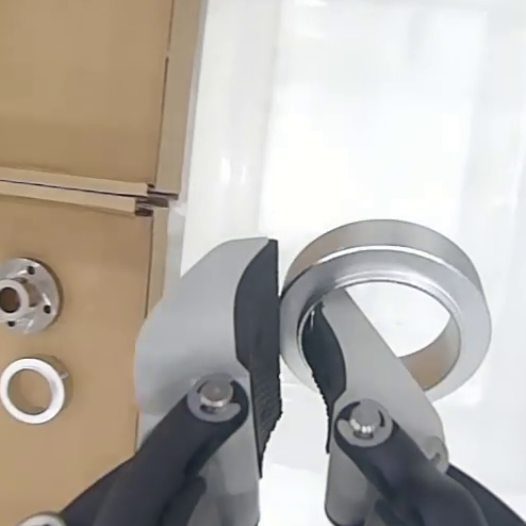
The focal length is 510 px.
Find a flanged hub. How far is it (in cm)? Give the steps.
Pixel: (20, 292)
Endpoints: (23, 258), (23, 334)
Apparent size = 334 − 258 = 76 px
Real size ≈ 5.6 cm
Distance from the camera = focal length × real size / apparent size = 510 × 5.6 / 76 = 37.6 cm
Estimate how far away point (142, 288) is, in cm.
36.4
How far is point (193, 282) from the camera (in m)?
0.105
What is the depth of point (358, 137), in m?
0.345
